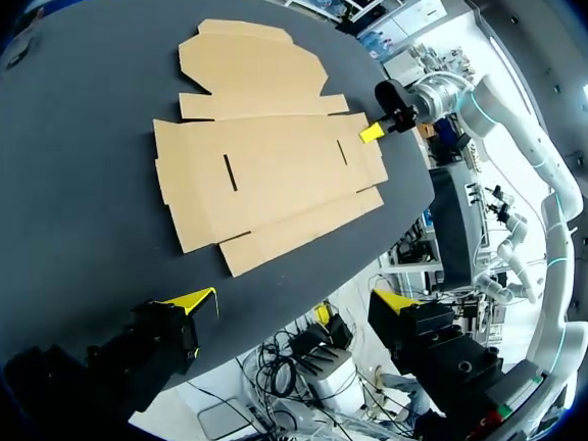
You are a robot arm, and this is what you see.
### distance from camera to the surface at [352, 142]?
0.366 m from the camera.

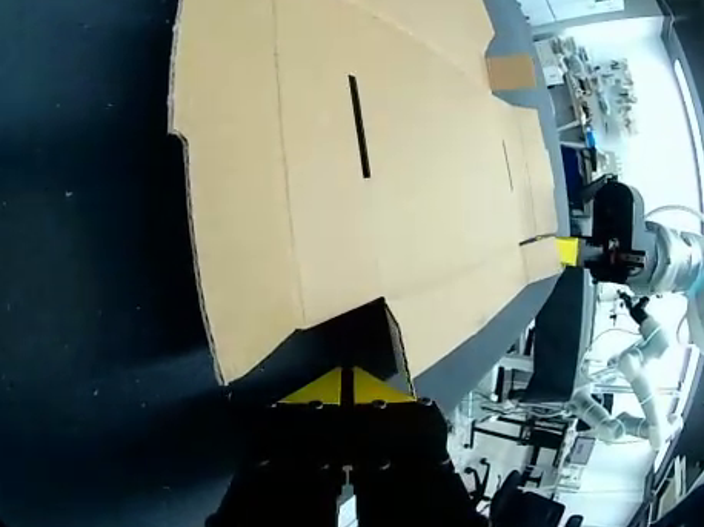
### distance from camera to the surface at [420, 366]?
0.141 m from the camera.

